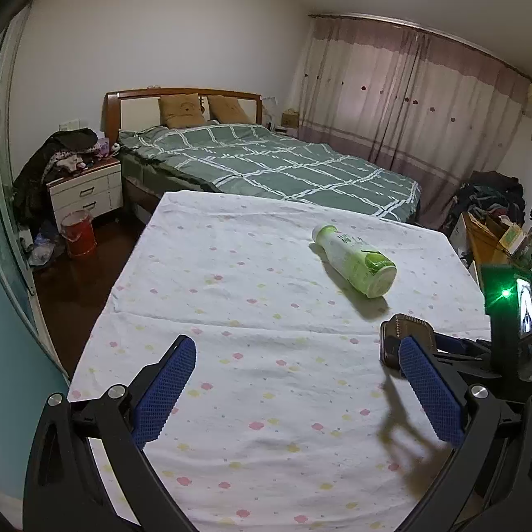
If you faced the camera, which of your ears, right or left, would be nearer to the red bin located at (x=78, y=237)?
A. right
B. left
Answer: A
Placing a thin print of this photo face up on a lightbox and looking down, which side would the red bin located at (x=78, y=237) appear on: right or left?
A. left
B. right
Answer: A
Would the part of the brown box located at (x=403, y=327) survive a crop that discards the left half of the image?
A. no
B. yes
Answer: B
